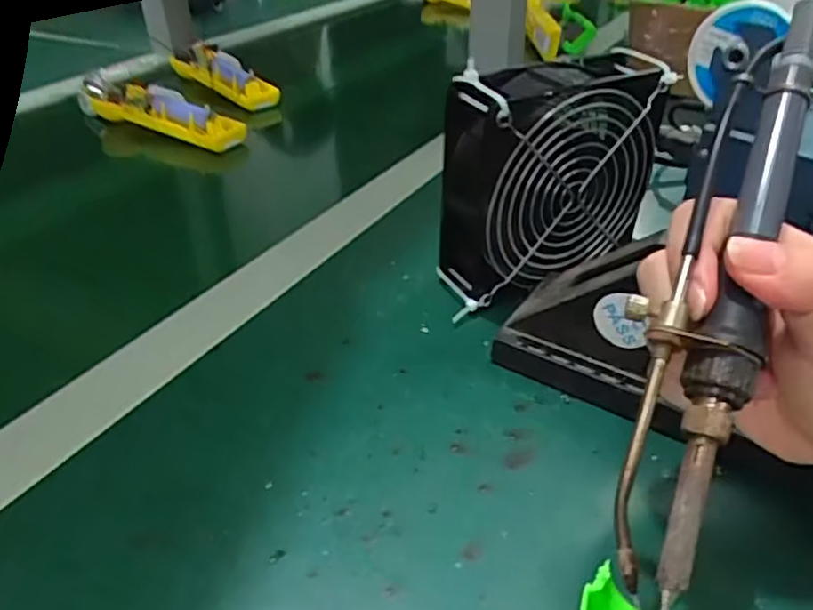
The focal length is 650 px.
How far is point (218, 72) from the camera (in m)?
0.704
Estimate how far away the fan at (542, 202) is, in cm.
36.2
